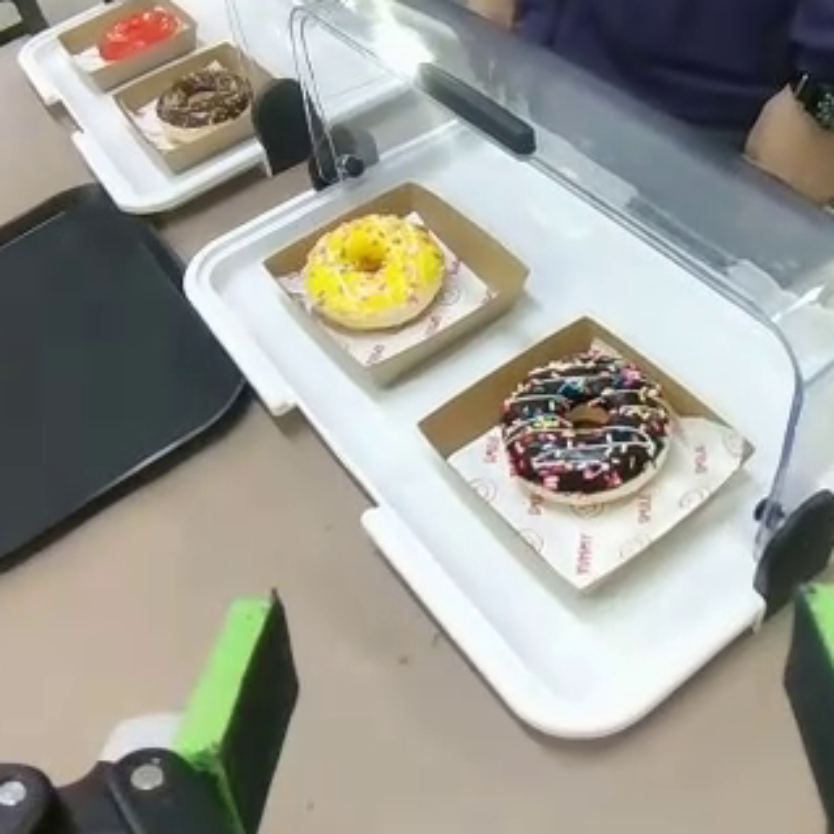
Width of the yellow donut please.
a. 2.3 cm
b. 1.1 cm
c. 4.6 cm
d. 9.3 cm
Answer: d.
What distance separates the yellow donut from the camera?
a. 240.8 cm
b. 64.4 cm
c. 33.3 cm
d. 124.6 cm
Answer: b.
